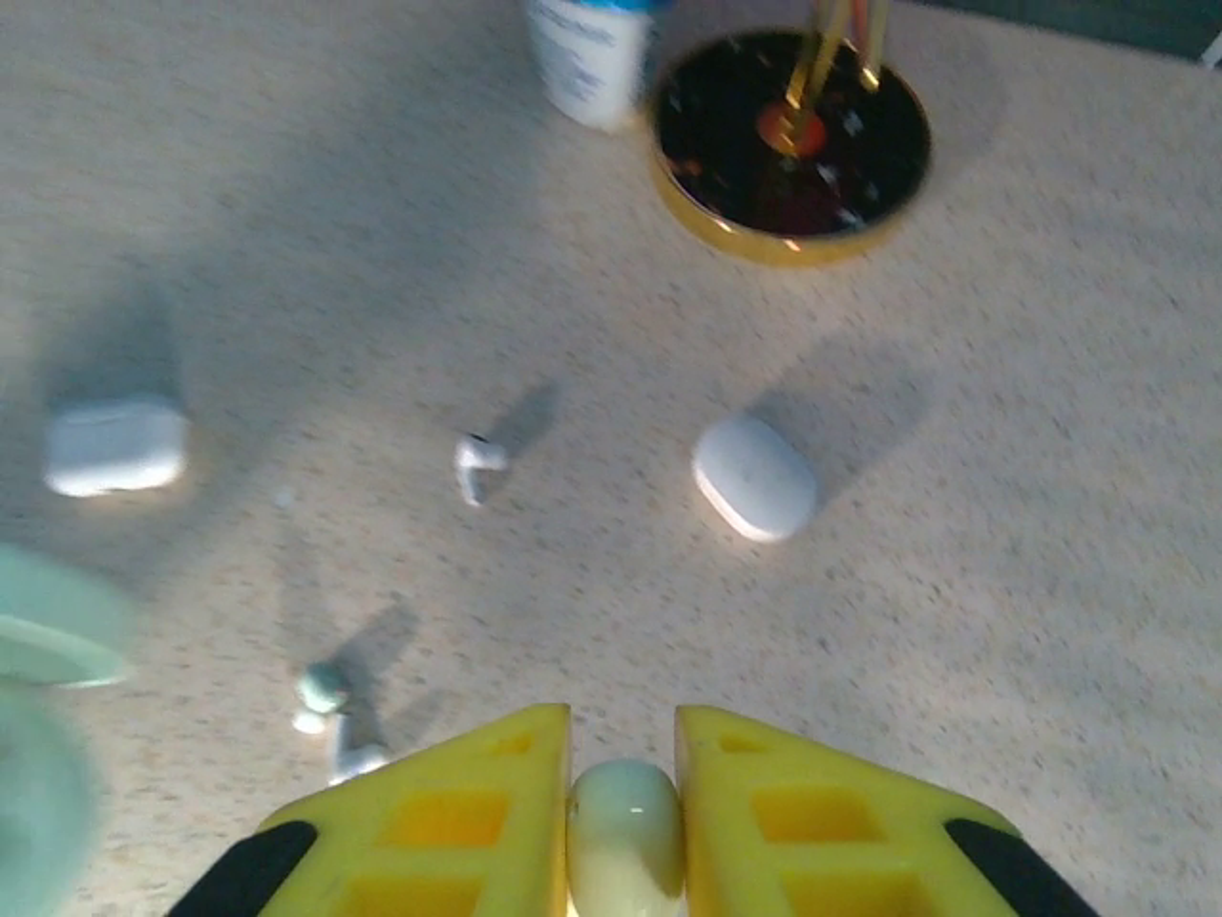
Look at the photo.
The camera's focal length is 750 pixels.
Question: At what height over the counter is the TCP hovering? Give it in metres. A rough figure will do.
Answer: Roughly 0.23 meters.

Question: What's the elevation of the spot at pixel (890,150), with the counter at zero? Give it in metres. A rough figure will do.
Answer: Roughly 0.02 meters.

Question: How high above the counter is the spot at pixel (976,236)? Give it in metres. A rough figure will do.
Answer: Roughly 0.00 meters.

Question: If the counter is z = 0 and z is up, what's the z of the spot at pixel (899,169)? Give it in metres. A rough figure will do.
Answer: Roughly 0.02 meters.

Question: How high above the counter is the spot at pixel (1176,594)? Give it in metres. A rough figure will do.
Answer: Roughly 0.00 meters.

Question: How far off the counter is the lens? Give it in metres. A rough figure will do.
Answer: Roughly 0.33 meters.

